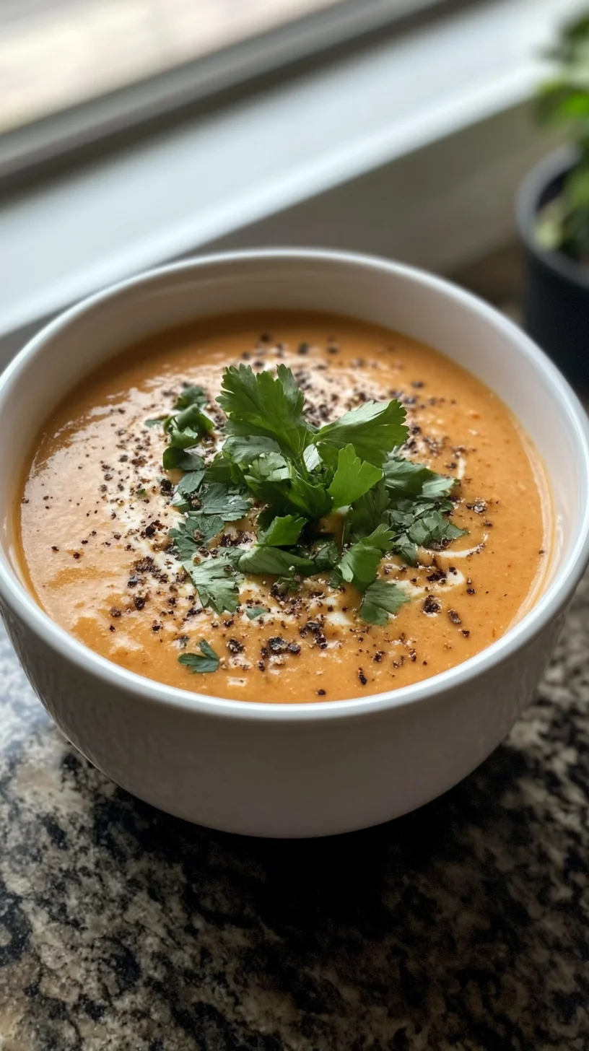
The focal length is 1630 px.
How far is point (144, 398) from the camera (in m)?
0.392
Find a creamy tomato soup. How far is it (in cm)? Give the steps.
Location: (284, 611)
Opposite edges: (23, 509), (549, 522)
Apparent size = √((549 - 23)² + (522 - 509)²) = 526 px
Actual size ≈ 11.5 cm
Distance = focal length · actual size / apparent size = 1630 · 11.5 / 526 = 35.6 cm
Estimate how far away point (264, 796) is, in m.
0.310
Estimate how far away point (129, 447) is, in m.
0.375
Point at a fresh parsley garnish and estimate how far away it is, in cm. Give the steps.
Location: (298, 493)
Opposite edges: (165, 461), (462, 534)
Apparent size = √((462 - 165)² + (534 - 461)²) = 306 px
Actual size ≈ 6.6 cm
Distance = focal length · actual size / apparent size = 1630 · 6.6 / 306 = 35.2 cm
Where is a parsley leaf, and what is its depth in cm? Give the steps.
Location: (265, 407)
Opposite edges: (223, 374), (310, 440)
Apparent size = √((310 - 223)² + (440 - 374)²) = 109 px
Actual size ≈ 2.4 cm
Distance = focal length · actual size / apparent size = 1630 · 2.4 / 109 = 35.9 cm
